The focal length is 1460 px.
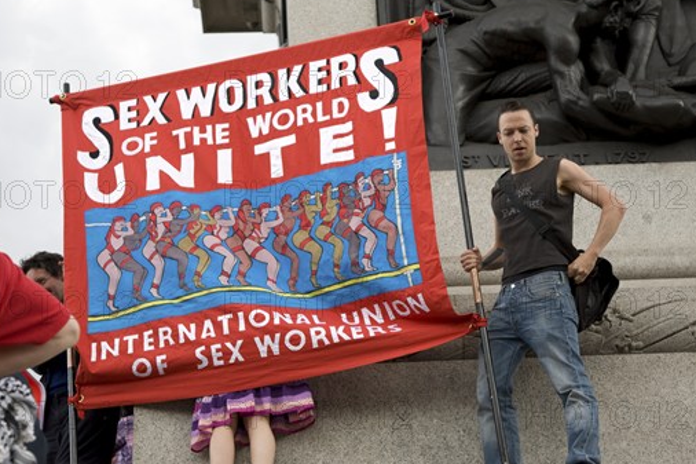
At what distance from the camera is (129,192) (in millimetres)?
7845

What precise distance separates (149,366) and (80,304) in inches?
20.7

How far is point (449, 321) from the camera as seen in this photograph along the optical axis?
23.8 feet

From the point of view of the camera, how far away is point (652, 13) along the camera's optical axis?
31.7ft

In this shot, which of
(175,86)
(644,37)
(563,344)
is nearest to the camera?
(563,344)

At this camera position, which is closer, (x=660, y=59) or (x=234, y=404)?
(x=234, y=404)

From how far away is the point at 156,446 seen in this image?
7.53 meters

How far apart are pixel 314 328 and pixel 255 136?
1.18 m

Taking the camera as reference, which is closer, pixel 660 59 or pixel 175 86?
pixel 175 86

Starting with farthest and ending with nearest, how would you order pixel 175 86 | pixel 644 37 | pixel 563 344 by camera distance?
pixel 644 37 > pixel 175 86 > pixel 563 344

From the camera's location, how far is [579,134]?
30.5 feet

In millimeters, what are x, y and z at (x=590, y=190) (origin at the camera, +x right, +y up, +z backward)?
(1168, 199, -7023)

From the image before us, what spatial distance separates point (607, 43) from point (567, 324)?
127 inches

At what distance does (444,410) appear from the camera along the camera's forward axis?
25.3 feet

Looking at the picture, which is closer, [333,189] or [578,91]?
[333,189]

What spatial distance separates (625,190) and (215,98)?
2648 mm

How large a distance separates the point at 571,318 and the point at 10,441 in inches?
146

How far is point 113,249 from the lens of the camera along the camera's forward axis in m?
7.71

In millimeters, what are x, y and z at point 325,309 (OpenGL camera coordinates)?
(-115, -389, -7380)

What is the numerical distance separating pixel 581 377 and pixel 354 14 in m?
3.83

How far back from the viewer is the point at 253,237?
758 centimetres

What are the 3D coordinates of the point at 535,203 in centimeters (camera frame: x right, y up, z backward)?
(92, 14, -718)

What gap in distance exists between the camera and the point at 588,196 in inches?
277
